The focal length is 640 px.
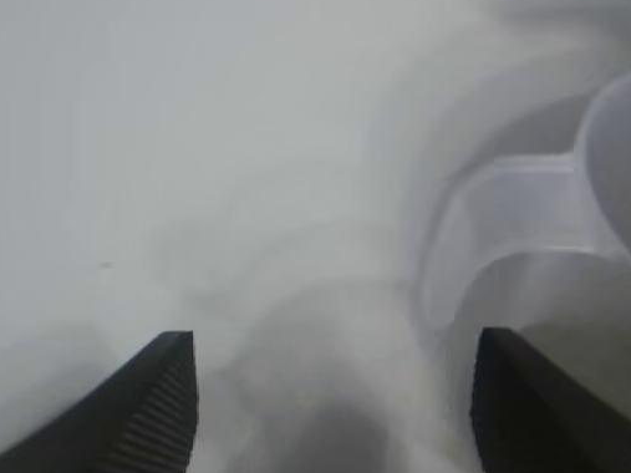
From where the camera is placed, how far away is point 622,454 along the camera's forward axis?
0.077 m

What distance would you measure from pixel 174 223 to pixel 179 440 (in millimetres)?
89

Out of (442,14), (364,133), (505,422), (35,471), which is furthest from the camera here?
(442,14)

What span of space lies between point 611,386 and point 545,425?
0.095 m

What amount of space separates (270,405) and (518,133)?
0.133 metres

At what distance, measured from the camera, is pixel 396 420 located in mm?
161

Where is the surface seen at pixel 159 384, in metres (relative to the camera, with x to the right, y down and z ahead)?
(-0.024, 0.023, 0.102)

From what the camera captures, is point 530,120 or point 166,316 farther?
point 530,120

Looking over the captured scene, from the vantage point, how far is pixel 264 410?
159 millimetres

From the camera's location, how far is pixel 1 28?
24.2cm

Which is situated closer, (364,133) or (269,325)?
(269,325)

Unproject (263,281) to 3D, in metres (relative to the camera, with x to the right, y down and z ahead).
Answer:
(-0.014, 0.013, 0.181)

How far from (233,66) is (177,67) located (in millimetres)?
20

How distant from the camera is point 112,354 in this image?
0.165 m

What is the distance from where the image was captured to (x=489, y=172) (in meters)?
0.215

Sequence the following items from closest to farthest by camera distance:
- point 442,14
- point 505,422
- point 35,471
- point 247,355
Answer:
point 35,471 → point 505,422 → point 247,355 → point 442,14

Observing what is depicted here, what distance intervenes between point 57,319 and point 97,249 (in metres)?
0.023

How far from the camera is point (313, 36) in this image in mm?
252

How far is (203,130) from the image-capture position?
8.47 inches

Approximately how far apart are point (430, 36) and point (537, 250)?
0.108 metres

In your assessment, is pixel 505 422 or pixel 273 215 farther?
pixel 273 215

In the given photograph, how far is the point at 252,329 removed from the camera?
17.2cm

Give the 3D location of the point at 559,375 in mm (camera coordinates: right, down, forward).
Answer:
(38, 21, 99)
